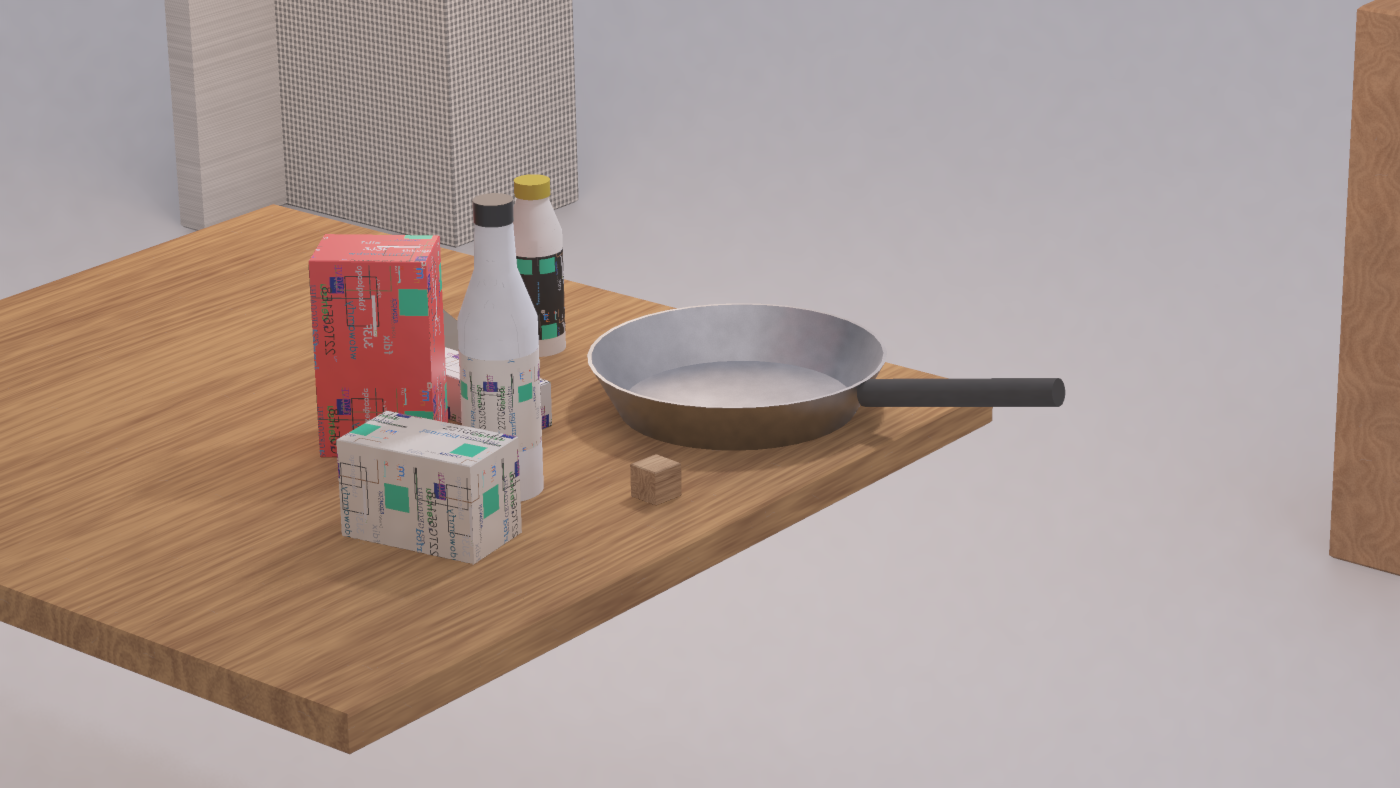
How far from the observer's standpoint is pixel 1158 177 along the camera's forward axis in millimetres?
5391

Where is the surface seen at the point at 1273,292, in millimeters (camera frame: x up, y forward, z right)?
(140, 4895, 794)

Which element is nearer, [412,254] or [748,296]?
[412,254]

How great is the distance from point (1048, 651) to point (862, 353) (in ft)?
3.40

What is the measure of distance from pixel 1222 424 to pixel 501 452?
203.3cm

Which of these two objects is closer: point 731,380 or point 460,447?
point 460,447

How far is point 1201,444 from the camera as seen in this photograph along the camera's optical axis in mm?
4376

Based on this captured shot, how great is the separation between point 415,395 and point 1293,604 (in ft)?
4.93

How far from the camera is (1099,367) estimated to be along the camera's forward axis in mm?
4633

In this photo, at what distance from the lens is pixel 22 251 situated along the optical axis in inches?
202.88

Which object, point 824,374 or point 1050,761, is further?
point 1050,761

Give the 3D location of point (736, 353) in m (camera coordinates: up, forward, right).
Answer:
(0.034, 2.934, 0.030)

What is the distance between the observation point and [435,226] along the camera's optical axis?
16.874 ft

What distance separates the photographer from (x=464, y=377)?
264.5 cm

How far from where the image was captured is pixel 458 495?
2546mm

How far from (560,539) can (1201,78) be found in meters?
3.48

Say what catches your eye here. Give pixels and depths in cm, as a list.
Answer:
- box [376, 331]: 271.7 cm
- pan [769, 376]: 289.8 cm

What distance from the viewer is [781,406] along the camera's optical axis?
272.5 cm
